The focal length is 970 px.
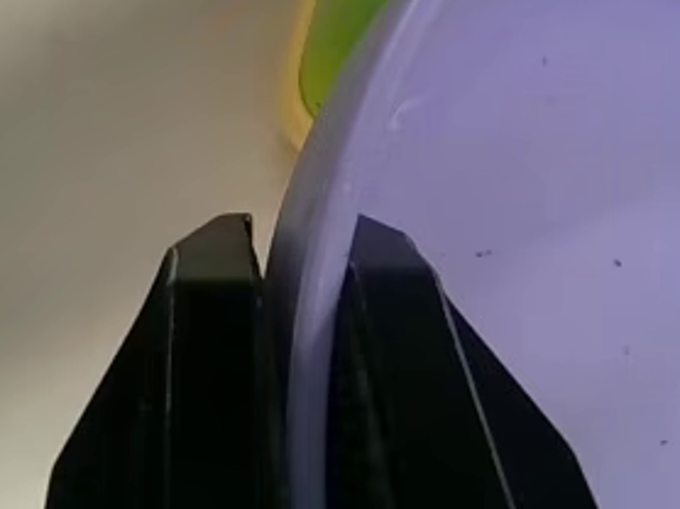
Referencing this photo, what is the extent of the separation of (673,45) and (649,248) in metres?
0.027

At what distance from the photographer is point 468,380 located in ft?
0.233

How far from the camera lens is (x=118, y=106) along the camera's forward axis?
0.265 metres

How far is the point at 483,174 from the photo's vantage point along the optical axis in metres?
0.121

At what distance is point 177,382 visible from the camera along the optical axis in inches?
2.68

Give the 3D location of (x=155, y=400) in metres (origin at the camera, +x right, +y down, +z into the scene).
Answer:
(-0.013, 0.010, 0.069)

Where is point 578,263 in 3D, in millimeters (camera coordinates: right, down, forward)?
(30, 1, 129)

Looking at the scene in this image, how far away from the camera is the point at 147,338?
0.073 m

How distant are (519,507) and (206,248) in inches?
1.26

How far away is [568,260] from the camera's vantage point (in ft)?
0.421

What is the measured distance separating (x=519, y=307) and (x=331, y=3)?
137 mm

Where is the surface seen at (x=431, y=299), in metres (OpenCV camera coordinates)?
(0.007, 0.003, 0.076)

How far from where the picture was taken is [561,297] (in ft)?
0.422

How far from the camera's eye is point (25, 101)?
25.6 cm

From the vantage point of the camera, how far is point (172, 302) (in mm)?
73
